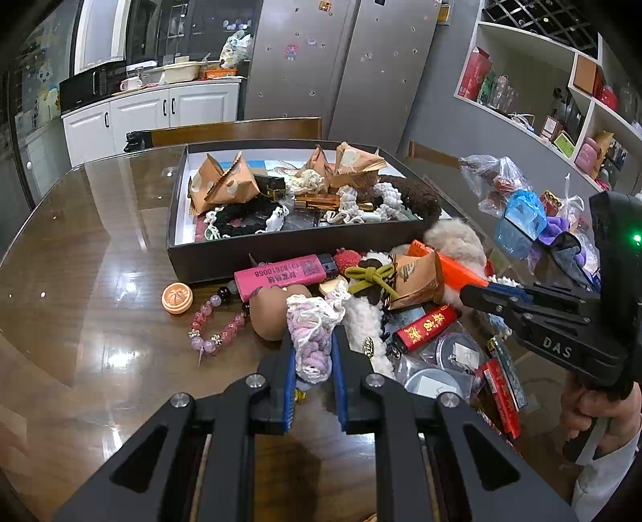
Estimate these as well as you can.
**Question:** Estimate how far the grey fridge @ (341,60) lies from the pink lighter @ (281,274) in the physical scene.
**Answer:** 1.223 m

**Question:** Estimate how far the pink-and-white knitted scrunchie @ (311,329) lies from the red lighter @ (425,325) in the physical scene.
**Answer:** 0.113 m

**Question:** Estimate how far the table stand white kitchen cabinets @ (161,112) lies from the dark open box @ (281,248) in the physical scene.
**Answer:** 1.601 m

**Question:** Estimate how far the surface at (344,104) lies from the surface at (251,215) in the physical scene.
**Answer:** 1.157 m

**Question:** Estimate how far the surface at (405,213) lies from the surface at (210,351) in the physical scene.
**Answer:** 0.212 m

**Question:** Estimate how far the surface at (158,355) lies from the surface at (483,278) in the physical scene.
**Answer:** 0.263 m

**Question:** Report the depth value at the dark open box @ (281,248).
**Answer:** 0.183 m

